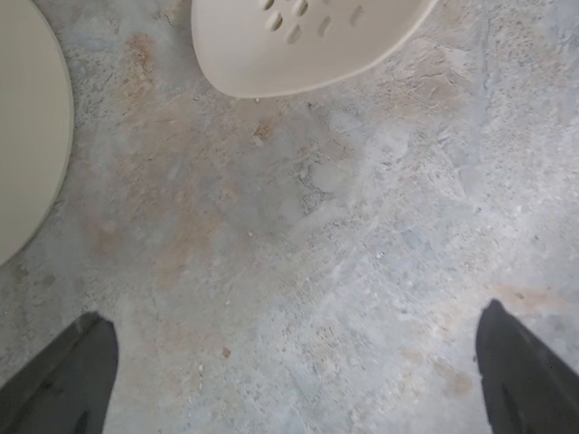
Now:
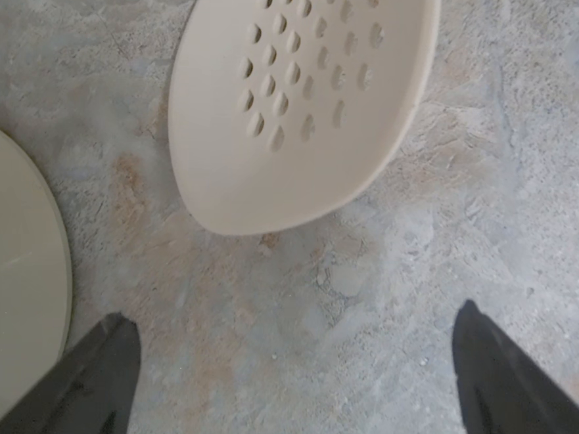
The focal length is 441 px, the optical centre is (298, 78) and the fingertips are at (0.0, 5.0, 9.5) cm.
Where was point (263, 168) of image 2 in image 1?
[278, 54]
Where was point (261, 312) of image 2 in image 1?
[245, 194]
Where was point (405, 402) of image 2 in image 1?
[358, 287]
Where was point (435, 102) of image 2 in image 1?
[428, 39]
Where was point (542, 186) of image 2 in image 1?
[504, 125]
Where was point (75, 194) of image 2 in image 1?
[86, 62]
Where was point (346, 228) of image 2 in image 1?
[333, 133]
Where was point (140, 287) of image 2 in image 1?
[136, 156]
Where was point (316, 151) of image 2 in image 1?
[330, 45]
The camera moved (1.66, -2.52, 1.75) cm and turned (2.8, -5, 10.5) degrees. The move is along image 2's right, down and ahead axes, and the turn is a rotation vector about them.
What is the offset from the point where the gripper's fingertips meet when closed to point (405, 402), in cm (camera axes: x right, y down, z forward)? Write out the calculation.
In image 1: (358, 287)
Lens distortion: small
Without the rotation = (358, 287) rotated by (-2.8, 5, -10.5) degrees = (441, 300)
Shift in y = 300 - 402 = -102 px
Pixels from centre = 300 - 78 = 222 px
Depth = (focal length * move down - pixels from centre * move ahead) / shift = (441 * (-2.52) - 222 * 1.75) / (-102) = (-1111.32 - 388.5) / (-102) = -1499.82 / (-102) = 14.7 cm
Right of the camera ≈ 3.6 cm
Down from the camera ≈ 10.1 cm
Offset = (right, down, depth) - fingertips = (3.6, 10.1, 14.7) - (0.0, 5.0, 9.5) = (3.6, 5.1, 5.2) cm
Would the fingertips close on that exact spot? no
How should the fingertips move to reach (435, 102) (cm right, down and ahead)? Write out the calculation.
In image 1: (428, 39)
Lens distortion: small
Without the rotation = (428, 39) rotated by (-2.8, 5, -10.5) degrees = (462, 33)
Shift in y = 33 - 102 = -69 px
Pixels from centre = 33 - 78 = -45 px
Depth = (focal length * move down - pixels from centre * move ahead) / shift = (441 * (-2.52) - (-45) * 1.75) / (-69) = (-1111.32 - (-78.75)) / (-69) = -1032.57 / (-69) = 15.0 cm
Right of the camera = (x - centre x) * depth / focal length = (435 - 298) * 15.0 / 441 = 4.7 cm
Down from the camera = (y - centre y) * depth / focal length = (102 - 78) * 15.0 / 441 = 0.8 cm
Offset = (right, down, depth) - fingertips = (4.7, 0.8, 15.0) - (0.0, 5.0, 9.5) = (4.7, -4.2, 5.5) cm
Would the fingertips close on that exact spot? no
